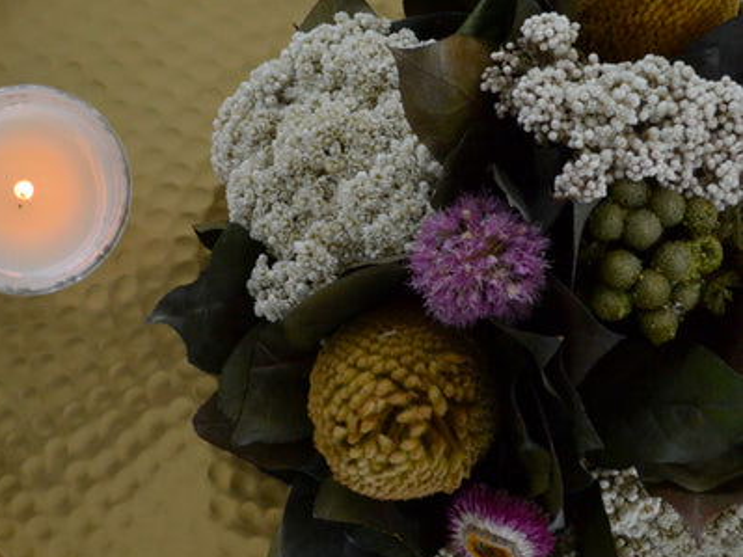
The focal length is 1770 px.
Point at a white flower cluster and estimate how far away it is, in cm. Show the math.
Location: (321, 159)
Edge pixels: (276, 319), (351, 17)
Span in pixels = √((351 − 276)² + (319 − 17)²) = 311 px
Actual span ≈ 10.7 cm
Depth = focal length × actual span ÷ span in pixels = 1770 × 10.7 ÷ 311 = 60.9 cm
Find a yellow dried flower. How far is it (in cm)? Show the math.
Location: (401, 405)
Edge pixels: (358, 317), (444, 492)
Span in pixels = √((444 − 358)² + (492 − 317)²) = 195 px
Actual span ≈ 6.1 cm
Depth = focal length × actual span ÷ span in pixels = 1770 × 6.1 ÷ 195 = 55.4 cm
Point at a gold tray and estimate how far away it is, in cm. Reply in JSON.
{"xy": [82, 356], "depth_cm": 76.6}
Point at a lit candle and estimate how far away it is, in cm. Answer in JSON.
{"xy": [27, 189], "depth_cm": 74.9}
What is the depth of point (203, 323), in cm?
63.2
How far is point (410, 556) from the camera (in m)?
0.602
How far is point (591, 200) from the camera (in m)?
0.544
